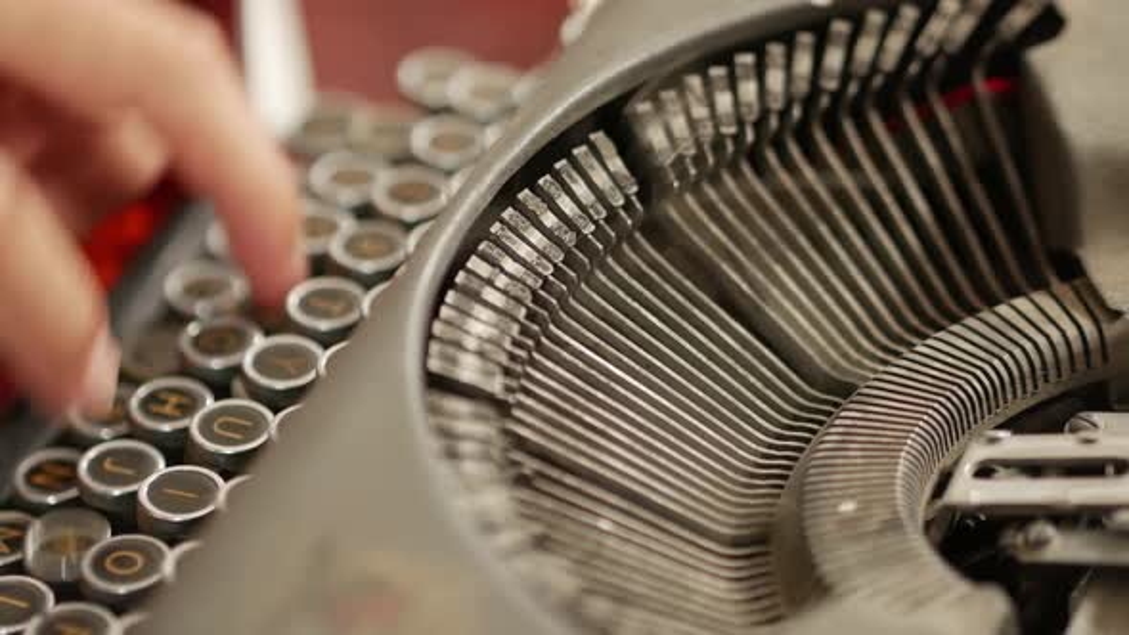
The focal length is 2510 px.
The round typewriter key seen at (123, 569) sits 38.0 centimetres from the camera.
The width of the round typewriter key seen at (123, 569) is 1.4 centimetres.
